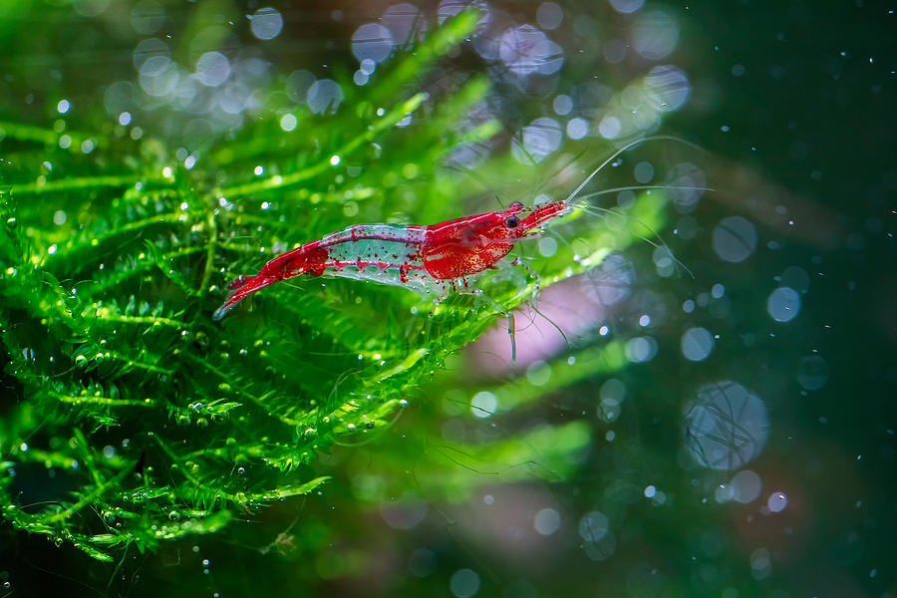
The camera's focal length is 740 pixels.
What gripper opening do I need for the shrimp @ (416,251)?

0.004 m

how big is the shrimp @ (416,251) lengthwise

0.029 m

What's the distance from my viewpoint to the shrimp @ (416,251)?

0.045 m

